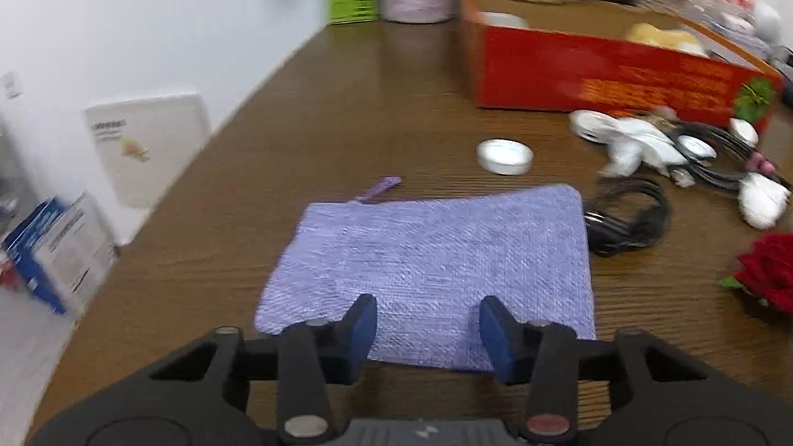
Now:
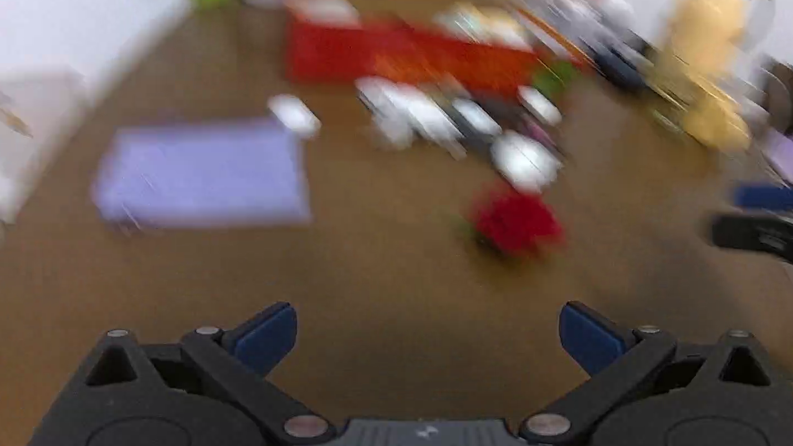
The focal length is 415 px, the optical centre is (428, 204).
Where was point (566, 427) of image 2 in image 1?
on the gripper
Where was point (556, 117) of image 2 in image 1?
[758, 146]
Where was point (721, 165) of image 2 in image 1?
out of view
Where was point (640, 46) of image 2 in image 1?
out of view
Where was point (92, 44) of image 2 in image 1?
[215, 67]
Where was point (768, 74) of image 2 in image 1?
out of view
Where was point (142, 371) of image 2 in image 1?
on the gripper
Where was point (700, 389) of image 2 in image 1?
on the gripper
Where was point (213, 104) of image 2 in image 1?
[381, 129]
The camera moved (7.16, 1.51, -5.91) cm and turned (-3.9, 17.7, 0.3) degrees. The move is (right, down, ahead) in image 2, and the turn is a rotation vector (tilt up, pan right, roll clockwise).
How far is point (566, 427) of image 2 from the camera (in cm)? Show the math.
Same point in image 1: it moves with the camera, so can't triangulate
Estimated depth ≈ 5.7 cm
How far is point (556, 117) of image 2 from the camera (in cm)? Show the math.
Same point in image 1: (758, 146)
Lens distortion: too large to triangulate
Estimated depth ≈ 45.0 cm
